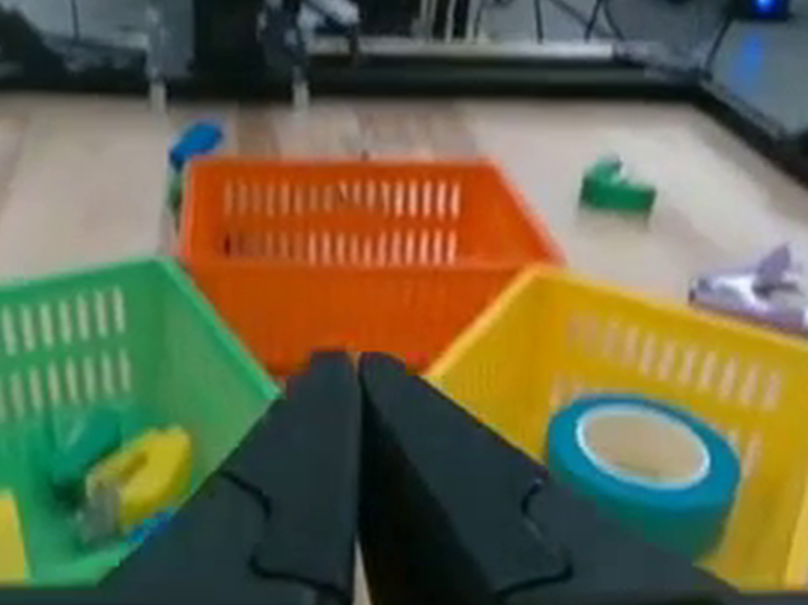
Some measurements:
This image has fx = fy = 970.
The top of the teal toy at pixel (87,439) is 0.020 meters above the table.
